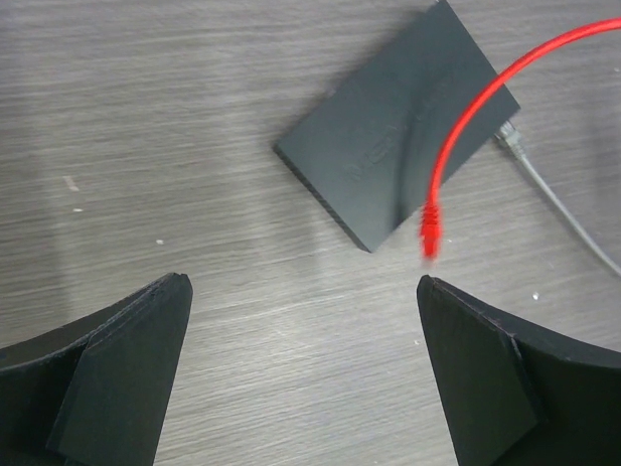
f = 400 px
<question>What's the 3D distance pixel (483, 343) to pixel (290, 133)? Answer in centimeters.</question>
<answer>19.6 cm or so.</answer>
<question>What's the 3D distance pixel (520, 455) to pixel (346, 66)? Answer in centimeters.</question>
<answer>26.8 cm or so.</answer>
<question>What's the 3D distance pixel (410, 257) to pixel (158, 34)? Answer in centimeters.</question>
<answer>23.9 cm or so.</answer>
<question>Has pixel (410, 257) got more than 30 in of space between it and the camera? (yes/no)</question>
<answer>no</answer>
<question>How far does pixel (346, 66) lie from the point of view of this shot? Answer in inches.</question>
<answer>11.3 in from the camera.</answer>
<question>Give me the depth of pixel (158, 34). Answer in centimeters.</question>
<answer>That's 26.2 cm.</answer>
